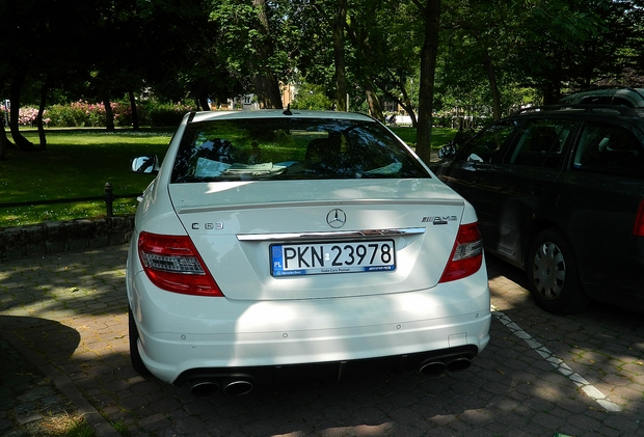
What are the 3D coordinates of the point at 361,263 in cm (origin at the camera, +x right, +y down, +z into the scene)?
(21, 23, 334)

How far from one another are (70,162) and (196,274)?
1730 cm

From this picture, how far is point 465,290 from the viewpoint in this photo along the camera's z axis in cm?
350

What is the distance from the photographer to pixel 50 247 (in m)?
8.11

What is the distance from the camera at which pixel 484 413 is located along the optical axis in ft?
12.5

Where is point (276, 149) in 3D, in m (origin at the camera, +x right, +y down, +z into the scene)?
(-0.32, -0.48, 4.52)

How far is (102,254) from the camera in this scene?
26.7ft

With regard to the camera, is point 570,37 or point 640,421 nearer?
point 640,421

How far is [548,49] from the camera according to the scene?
19.7m

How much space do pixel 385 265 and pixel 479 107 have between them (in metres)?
66.3

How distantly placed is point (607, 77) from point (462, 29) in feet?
18.4

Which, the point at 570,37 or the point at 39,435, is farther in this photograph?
the point at 570,37

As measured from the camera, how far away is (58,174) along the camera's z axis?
15.9m

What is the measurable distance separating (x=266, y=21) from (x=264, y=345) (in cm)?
1245

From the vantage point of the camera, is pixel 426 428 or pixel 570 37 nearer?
pixel 426 428

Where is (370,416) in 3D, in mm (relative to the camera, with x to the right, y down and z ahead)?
(280, 1148, 3754)

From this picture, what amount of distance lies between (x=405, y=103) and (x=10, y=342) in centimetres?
3531

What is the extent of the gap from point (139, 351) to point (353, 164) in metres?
1.73

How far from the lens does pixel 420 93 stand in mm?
11680

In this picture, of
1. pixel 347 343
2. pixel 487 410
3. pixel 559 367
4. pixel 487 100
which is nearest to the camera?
pixel 347 343

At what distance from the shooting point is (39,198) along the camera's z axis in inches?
468

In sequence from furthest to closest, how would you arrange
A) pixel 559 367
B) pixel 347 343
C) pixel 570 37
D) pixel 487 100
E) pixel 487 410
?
pixel 487 100 → pixel 570 37 → pixel 559 367 → pixel 487 410 → pixel 347 343

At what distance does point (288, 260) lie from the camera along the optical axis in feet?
10.6
